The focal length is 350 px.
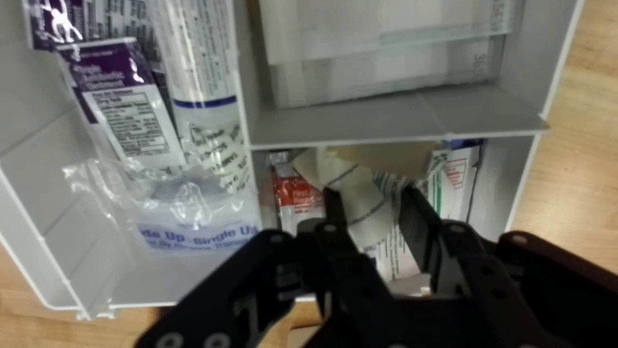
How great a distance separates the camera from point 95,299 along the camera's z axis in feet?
0.572

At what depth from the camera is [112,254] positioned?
183 millimetres

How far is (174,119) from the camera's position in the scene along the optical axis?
157mm

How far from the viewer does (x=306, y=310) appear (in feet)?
0.830

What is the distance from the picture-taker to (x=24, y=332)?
0.863 feet

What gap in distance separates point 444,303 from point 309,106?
0.090 metres

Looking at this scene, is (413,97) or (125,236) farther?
(125,236)

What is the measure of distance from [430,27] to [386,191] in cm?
6.9

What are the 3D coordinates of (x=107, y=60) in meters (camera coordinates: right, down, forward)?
(-0.081, -0.046, 0.143)

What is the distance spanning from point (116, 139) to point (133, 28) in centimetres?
5.2

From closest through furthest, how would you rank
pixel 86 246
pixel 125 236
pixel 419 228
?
pixel 419 228
pixel 86 246
pixel 125 236

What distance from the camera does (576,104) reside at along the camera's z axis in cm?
16.8

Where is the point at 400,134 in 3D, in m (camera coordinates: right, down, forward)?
(0.033, -0.015, 0.130)

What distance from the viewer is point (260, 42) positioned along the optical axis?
0.134 m

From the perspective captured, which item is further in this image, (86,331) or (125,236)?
(86,331)

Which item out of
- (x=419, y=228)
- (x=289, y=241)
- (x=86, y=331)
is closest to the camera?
(x=289, y=241)

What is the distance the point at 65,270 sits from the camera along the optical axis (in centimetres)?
15.6

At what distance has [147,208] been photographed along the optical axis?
0.177 metres

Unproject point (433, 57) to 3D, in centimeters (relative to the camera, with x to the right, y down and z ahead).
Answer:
(5.0, -4.7, 14.2)

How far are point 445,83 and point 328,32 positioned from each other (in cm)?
5.7

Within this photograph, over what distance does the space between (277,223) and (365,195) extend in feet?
0.172

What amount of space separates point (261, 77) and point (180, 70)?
3.0 cm
